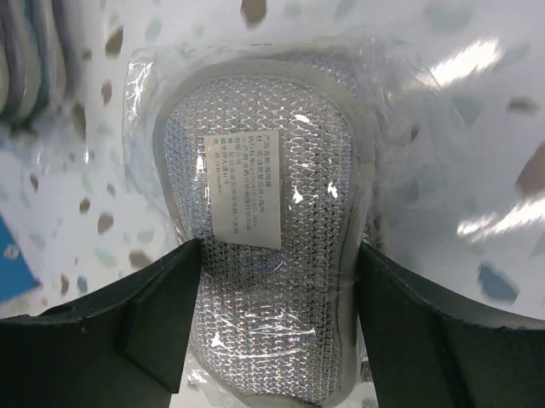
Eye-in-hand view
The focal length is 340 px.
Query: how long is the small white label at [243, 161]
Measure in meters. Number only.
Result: 0.040
